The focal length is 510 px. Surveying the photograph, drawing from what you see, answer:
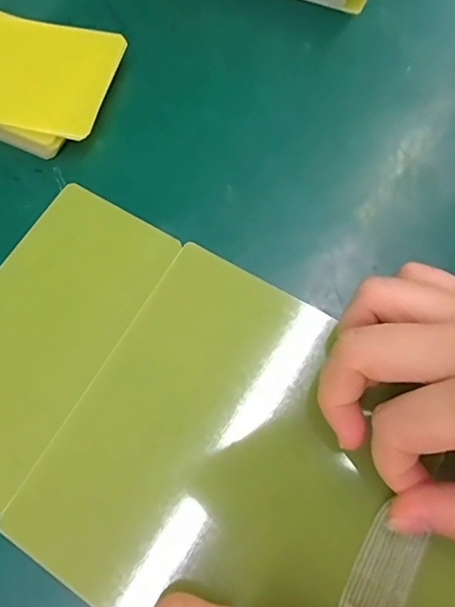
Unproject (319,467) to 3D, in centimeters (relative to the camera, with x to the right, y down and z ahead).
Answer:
(3.7, 6.6, 22.3)

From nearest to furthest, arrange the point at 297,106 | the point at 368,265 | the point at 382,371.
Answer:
the point at 382,371 < the point at 368,265 < the point at 297,106

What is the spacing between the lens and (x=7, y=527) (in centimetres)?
19.9

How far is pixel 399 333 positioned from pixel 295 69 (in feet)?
0.551

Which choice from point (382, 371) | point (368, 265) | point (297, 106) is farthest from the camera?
point (297, 106)

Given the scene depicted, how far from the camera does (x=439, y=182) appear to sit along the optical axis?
254 mm

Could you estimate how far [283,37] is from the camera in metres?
0.284

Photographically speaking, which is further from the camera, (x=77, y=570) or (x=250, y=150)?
(x=250, y=150)

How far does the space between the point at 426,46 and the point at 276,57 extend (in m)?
0.082

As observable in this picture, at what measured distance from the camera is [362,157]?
25.9cm

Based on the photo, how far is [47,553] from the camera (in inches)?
7.74

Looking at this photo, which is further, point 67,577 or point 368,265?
point 368,265

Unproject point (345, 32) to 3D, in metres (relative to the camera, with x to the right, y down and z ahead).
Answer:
(0.067, -0.155, 0.285)

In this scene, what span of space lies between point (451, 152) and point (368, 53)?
2.88 inches

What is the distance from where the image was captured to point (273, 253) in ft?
0.789

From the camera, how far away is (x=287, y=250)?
9.53 inches

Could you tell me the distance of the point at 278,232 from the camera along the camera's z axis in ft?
0.802

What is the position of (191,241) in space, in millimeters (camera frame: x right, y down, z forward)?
(-17, -30, 240)

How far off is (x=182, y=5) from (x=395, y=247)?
0.624 ft

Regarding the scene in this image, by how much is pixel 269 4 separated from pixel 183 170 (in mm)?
127

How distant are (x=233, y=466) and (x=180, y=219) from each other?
0.114 metres

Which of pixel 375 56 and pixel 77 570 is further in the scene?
pixel 375 56

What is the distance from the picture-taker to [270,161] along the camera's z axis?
10.09 inches
